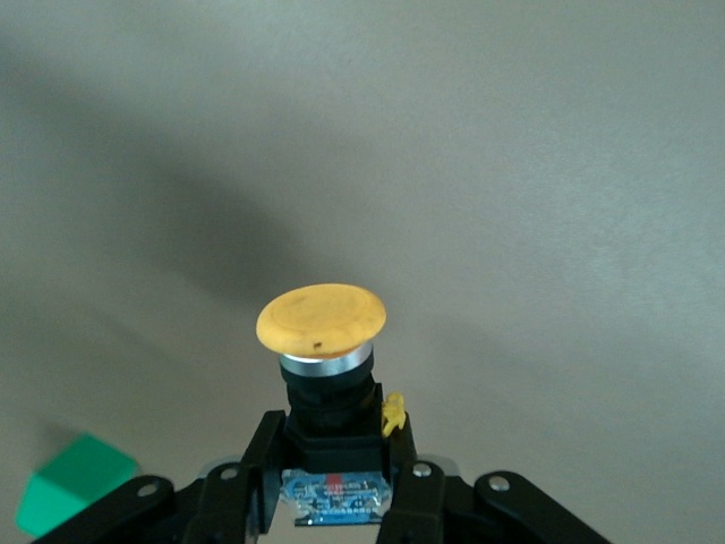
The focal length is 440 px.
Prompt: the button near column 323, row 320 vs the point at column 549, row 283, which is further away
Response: the point at column 549, row 283

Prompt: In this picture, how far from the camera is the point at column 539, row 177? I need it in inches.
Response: 10.3 in

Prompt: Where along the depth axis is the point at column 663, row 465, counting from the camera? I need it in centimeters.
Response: 28.8 cm

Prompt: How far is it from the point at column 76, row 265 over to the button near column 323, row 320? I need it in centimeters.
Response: 27.1 cm

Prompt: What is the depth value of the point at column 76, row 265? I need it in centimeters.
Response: 31.4 cm

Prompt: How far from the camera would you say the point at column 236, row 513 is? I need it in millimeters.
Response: 95 mm

